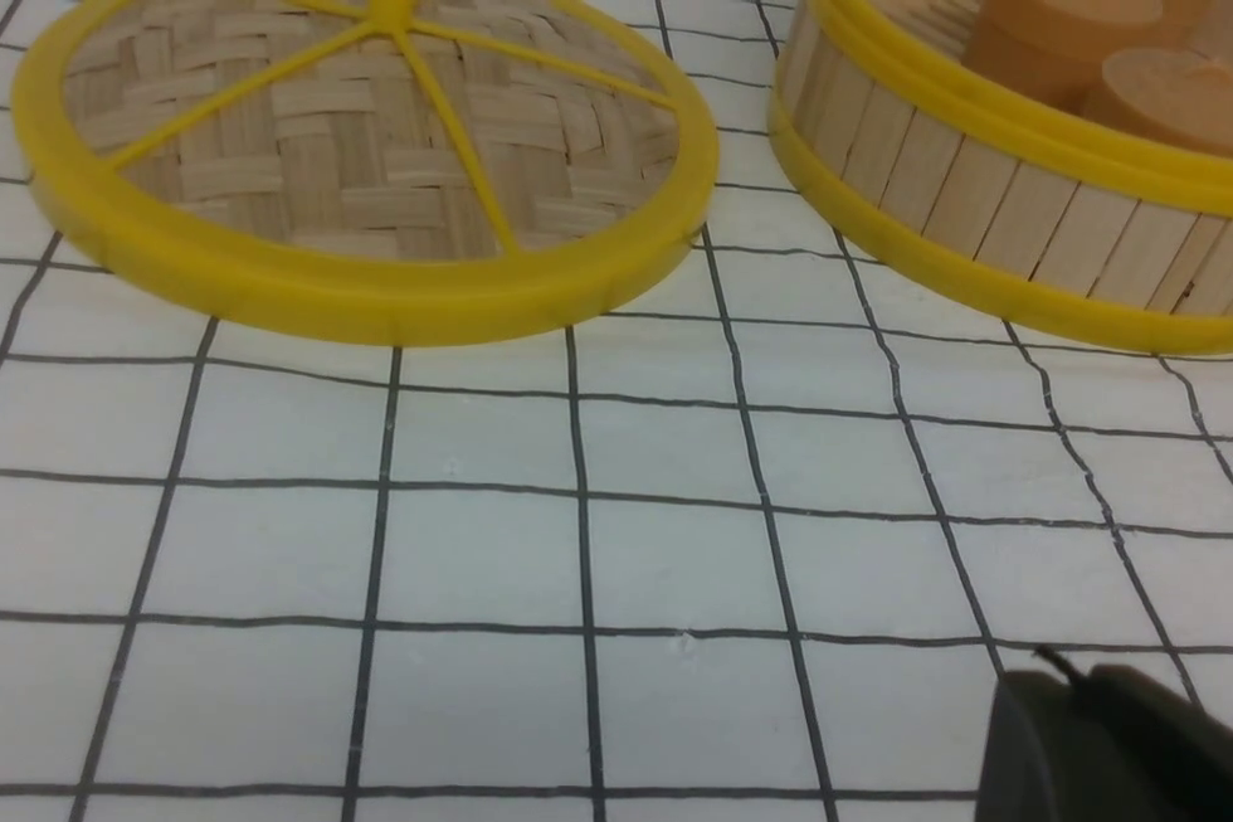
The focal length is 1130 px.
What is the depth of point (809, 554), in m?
0.278
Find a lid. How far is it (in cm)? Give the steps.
Location: (366, 163)
Opposite edges: (30, 173), (715, 173)
Size in pixels = 715 - 30 = 685 px
True size ≈ 19.6 cm
Distance from the camera = focal length × true size / size in pixels = 1130 × 19.6 / 685 = 32.3 cm
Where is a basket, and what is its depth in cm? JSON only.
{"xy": [1085, 215], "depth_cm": 33.8}
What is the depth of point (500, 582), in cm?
25.5
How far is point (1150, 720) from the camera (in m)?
0.102
